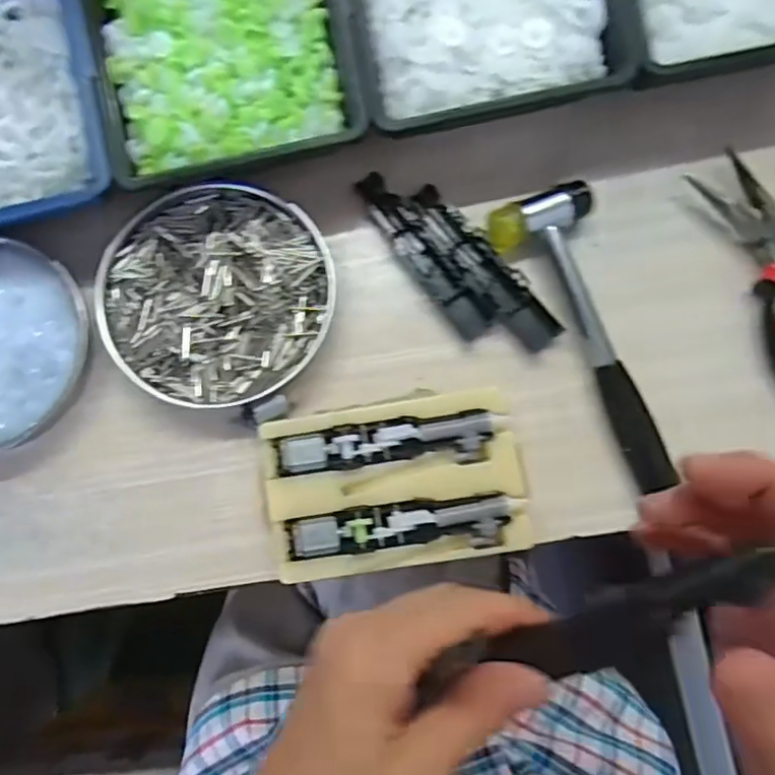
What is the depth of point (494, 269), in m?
0.36
